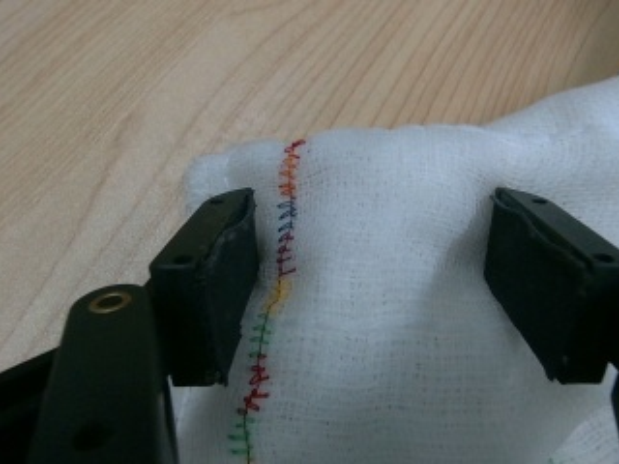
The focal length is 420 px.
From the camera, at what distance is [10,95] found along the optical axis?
4.83 inches

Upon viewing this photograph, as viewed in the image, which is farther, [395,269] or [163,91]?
[163,91]

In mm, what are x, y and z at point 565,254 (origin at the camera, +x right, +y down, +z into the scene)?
(43, 4, 66)

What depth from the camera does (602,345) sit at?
64 millimetres

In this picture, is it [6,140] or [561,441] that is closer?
[561,441]

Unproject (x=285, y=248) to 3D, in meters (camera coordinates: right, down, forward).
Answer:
(-0.005, 0.003, 0.089)

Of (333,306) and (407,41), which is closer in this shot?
(333,306)

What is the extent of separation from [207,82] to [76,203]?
0.050 meters

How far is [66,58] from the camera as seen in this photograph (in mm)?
127

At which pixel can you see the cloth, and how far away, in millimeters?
(401, 290), 85 millimeters

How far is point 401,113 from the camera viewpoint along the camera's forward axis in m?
0.127

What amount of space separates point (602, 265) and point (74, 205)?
11.9cm

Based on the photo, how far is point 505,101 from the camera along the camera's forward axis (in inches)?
5.14

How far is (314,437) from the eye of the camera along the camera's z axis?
0.258 feet

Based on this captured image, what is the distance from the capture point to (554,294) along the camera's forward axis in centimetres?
6.9

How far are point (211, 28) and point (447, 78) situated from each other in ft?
0.250

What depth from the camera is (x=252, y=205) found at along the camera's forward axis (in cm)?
9.0

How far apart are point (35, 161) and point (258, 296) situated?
75 millimetres
